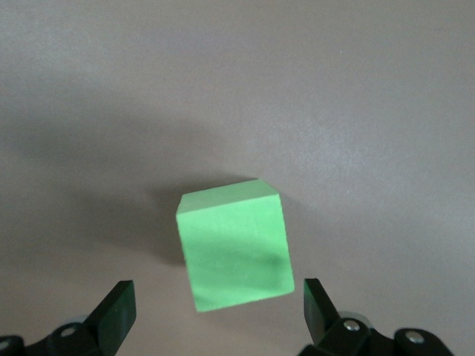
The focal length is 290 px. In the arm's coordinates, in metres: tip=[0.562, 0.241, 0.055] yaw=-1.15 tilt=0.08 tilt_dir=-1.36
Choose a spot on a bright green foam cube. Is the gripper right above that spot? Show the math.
Bright green foam cube: pixel (231, 225)
Where the gripper would land: (220, 283)
Offset right in the image ≈ 0.007 m
Offset up in the image ≈ 0.035 m
Image right, in the arm's axes = (cos(yaw), sin(yaw)) = (cos(-1.15), sin(-1.15)) = (0.408, -0.913)
Image up, in the arm's axes = (-sin(yaw), cos(yaw)) = (0.913, 0.408)
Move = offset right × image right + offset up × image up = 0.007 × (0.408, -0.913) + 0.035 × (0.913, 0.408) = (0.035, 0.008) m
Goal = tip + move = (0.562, 0.241) + (0.035, 0.008) = (0.597, 0.249) m
Length of the move = √(0.035² + 0.008²) = 0.036 m
Lined up (within 0.02 m)? 0.036 ≥ 0.02, so no
